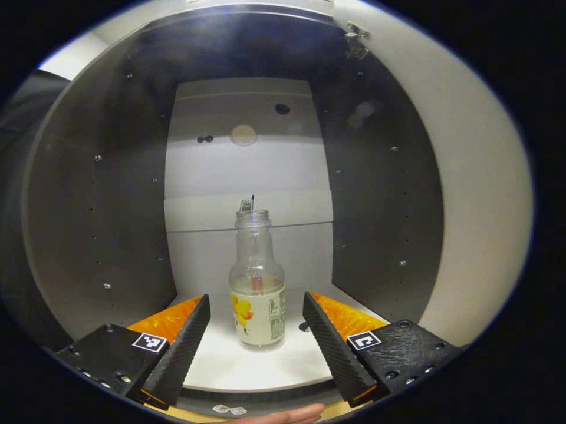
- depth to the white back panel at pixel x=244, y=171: 39.1 cm.
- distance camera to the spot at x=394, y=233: 25.5 cm.
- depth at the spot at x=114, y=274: 15.2 cm.
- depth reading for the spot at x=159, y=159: 31.3 cm.
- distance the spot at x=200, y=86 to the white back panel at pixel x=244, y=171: 31.6 cm.
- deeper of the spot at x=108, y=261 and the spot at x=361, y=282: The spot at x=361, y=282.
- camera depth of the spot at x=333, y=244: 43.1 cm.
